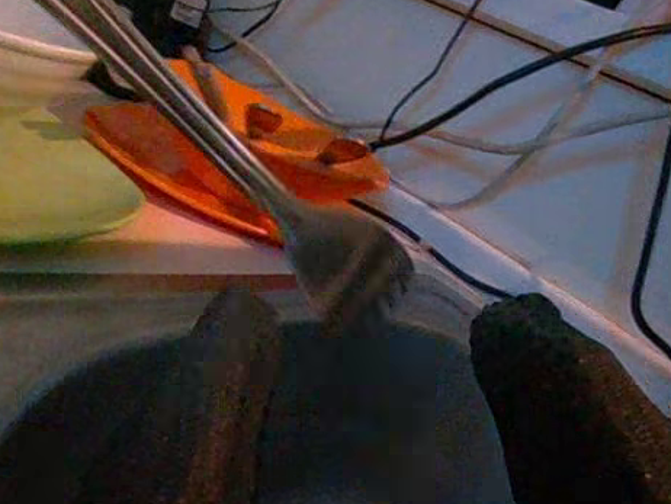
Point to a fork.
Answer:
(314, 249)

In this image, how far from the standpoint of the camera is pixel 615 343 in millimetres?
430

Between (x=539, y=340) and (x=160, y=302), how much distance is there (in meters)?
0.194

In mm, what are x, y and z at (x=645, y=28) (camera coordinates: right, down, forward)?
(214, -154, 401)

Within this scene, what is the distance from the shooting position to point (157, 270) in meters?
0.273

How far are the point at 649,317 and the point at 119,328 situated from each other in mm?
367

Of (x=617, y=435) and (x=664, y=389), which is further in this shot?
(x=664, y=389)

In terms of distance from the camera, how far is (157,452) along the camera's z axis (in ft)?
0.205

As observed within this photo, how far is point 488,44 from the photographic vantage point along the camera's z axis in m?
0.499

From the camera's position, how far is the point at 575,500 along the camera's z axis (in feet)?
0.221

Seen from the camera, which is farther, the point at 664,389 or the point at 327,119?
the point at 327,119

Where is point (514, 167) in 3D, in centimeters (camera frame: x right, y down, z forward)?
(15.0, -7.0, 48.7)

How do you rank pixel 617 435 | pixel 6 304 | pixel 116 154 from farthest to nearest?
pixel 116 154, pixel 6 304, pixel 617 435

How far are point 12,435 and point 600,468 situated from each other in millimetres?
155

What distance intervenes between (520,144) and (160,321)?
342 millimetres

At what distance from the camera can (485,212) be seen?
50.7cm

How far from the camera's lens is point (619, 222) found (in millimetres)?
440

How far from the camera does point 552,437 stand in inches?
2.91
